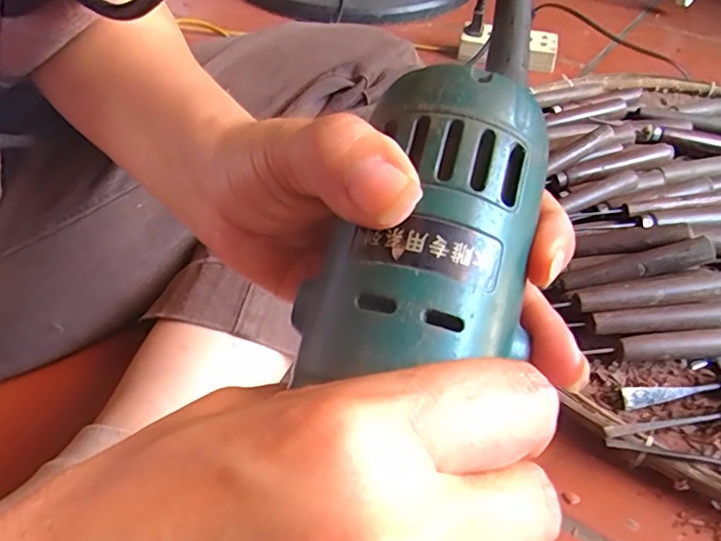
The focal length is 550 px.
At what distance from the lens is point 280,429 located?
9.3cm

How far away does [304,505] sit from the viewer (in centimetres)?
8.4

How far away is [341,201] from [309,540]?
0.072 m

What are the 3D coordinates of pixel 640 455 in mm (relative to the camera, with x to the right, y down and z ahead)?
(161, 106, 310)

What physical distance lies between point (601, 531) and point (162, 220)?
310 mm

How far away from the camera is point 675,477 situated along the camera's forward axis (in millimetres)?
301

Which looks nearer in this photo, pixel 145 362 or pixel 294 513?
pixel 294 513

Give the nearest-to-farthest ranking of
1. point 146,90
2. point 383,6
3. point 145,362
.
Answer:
point 146,90 → point 145,362 → point 383,6

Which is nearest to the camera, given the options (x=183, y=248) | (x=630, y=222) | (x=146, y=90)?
(x=146, y=90)

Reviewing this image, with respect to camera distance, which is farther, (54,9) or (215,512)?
(54,9)

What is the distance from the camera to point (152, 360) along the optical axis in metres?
0.310

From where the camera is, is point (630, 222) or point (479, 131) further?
point (630, 222)

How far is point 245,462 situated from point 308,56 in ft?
1.122

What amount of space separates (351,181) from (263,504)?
0.224 feet

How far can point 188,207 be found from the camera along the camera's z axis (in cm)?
21.5

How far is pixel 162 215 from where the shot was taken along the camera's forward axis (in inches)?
13.52

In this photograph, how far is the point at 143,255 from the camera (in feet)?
1.144

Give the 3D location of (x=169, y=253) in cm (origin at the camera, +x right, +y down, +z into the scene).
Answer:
(-12.0, -1.1, 35.9)

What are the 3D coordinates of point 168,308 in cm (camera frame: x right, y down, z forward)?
(-11.1, 2.2, 33.1)

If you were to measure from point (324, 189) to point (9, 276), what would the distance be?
269 mm

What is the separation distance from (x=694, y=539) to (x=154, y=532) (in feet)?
1.031

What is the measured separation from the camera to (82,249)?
13.06 inches

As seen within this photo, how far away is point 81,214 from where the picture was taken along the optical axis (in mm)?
327
